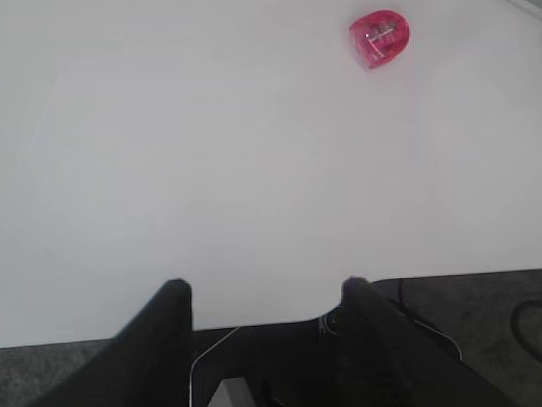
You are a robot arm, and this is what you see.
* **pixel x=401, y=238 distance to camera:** 0.375 metres.
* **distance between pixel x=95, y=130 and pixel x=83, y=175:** 0.031 metres.
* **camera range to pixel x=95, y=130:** 0.337 metres.
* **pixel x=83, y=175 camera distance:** 0.333 metres.
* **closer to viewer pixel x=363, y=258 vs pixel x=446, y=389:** Pixel x=446, y=389.
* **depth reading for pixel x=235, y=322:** 0.345 metres.
